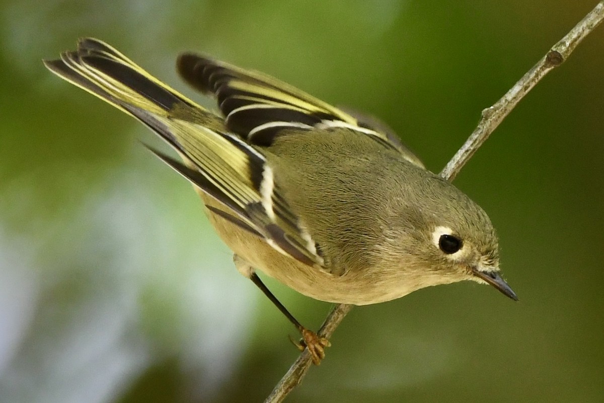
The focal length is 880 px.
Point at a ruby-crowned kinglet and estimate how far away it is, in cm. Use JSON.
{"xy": [301, 183], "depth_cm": 17.0}
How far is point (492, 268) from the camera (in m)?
0.160
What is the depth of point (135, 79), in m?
0.175
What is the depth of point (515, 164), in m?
0.254
